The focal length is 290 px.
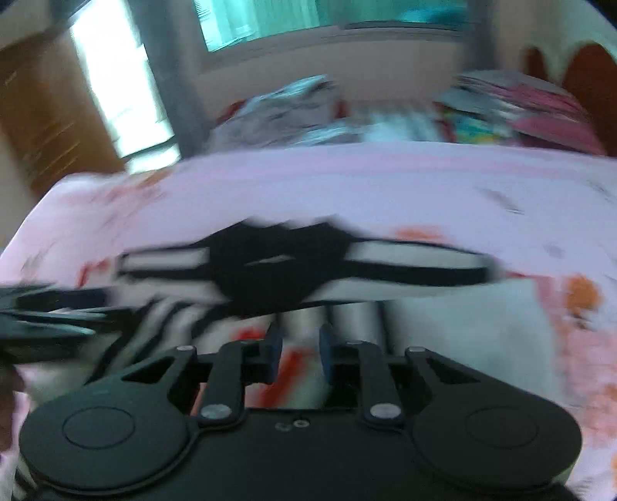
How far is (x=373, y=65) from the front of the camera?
1335 millimetres

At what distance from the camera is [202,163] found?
448 mm

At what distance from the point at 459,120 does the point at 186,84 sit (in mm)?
1581

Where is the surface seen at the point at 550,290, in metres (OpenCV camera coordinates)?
(0.214, 0.024, 0.181)

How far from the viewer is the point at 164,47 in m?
1.20

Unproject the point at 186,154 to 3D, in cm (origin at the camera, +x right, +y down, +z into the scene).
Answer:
(-78.4, -71.4, 169.5)

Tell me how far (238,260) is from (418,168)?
246 millimetres

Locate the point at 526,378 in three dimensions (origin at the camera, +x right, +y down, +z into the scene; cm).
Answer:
(14.8, 7.8, 13.7)

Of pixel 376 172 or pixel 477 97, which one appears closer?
pixel 376 172

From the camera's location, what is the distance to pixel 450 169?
31.9cm

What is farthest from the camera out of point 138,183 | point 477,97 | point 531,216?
point 477,97

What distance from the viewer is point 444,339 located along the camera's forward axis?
175mm

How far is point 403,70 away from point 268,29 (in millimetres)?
857

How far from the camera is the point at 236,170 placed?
0.40 meters

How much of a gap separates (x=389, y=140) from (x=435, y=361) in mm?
1119

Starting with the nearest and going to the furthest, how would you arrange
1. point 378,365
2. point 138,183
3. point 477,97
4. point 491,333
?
1. point 378,365
2. point 491,333
3. point 138,183
4. point 477,97

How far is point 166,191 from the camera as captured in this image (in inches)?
15.79

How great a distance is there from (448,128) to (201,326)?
4.183 ft

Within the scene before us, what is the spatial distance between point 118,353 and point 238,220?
190 millimetres

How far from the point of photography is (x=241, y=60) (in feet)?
4.55

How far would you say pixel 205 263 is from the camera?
0.891 ft

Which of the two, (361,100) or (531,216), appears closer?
(531,216)

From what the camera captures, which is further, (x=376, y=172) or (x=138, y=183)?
(x=138, y=183)
